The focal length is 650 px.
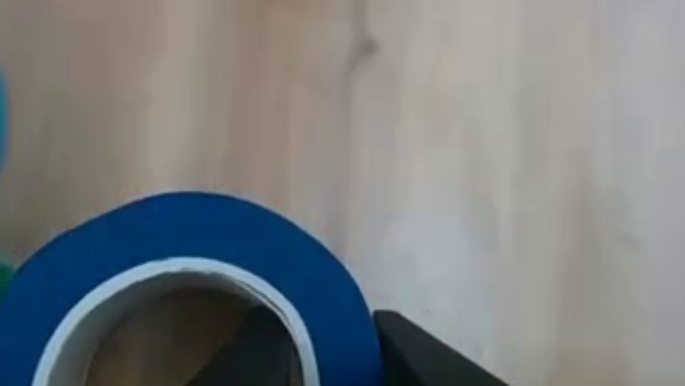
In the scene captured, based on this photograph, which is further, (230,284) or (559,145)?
(559,145)

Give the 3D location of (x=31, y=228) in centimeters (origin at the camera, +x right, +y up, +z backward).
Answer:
(-5.7, -0.6, -11.3)

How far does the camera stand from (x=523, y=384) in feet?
0.395

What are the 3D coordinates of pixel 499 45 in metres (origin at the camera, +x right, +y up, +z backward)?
(0.030, 0.029, -0.133)

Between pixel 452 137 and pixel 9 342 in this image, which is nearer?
pixel 9 342

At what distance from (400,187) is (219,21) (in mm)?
47

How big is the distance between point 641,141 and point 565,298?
35mm

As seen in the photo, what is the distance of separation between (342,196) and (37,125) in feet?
0.192

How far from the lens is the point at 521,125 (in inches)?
5.14

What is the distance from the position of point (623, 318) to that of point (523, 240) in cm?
2.3

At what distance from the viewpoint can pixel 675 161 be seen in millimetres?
134

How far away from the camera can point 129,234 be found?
3.72 inches

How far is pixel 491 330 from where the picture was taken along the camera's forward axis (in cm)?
12.1

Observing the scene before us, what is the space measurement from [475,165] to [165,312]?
6.4 cm

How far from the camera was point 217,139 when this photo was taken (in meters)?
0.121

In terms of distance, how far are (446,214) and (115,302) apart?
62 mm

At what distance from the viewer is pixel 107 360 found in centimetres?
11.0

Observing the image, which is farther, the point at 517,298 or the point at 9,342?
the point at 517,298

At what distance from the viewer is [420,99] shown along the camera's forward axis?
0.129 m

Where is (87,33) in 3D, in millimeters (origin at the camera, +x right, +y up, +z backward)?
(-49, 31, -122)

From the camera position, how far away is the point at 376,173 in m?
0.125
